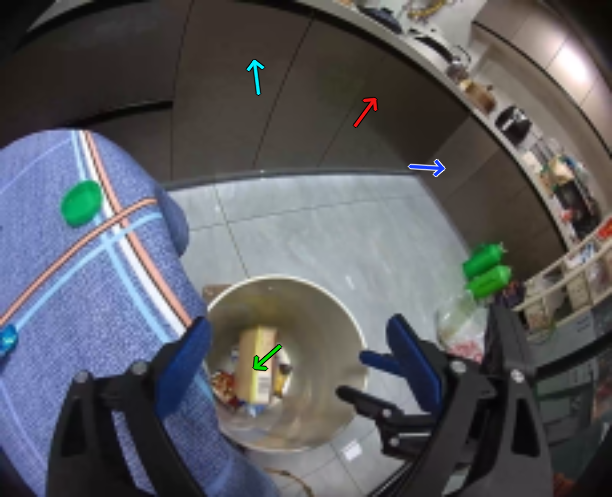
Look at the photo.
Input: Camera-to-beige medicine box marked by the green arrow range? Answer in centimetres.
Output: About 29.0 centimetres.
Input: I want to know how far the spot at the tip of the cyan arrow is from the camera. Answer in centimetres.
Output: About 48.3 centimetres.
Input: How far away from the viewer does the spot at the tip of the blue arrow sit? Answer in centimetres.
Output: About 140.7 centimetres.
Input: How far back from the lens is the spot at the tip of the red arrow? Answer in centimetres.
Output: About 78.5 centimetres.
